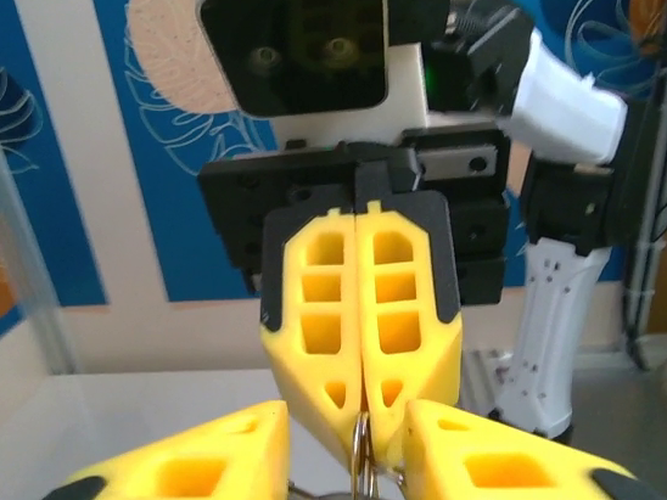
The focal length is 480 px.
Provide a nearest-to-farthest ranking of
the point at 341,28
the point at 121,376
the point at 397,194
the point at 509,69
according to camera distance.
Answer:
the point at 341,28 < the point at 397,194 < the point at 509,69 < the point at 121,376

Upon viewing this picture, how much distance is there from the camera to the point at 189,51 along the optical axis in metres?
0.68

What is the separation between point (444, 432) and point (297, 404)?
0.05m

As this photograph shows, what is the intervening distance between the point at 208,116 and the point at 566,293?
54.7 cm

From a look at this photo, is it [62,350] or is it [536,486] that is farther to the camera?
[62,350]

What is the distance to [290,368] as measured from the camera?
0.11 meters

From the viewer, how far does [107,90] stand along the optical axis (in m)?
0.71

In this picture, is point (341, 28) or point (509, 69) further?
point (509, 69)

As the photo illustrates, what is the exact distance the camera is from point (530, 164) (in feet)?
1.43

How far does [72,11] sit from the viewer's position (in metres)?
0.67

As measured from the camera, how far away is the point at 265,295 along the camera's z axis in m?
0.12

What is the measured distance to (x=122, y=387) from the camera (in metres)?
0.85

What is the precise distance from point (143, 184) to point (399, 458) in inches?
29.67

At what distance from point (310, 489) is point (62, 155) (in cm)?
62.8

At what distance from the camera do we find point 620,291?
773 mm

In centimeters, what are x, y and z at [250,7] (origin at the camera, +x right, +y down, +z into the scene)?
(-1.8, -5.2, 10.3)

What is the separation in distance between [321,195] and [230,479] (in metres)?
0.09

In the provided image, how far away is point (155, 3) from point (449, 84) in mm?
576

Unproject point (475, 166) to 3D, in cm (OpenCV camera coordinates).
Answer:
(4.6, -2.8, 15.6)

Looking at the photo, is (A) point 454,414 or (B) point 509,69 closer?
(A) point 454,414

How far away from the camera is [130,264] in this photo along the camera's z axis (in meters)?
0.83

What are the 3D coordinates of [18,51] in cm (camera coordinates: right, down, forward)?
(-46.0, -29.0, 69.6)

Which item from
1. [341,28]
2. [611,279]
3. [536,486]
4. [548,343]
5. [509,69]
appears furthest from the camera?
[611,279]
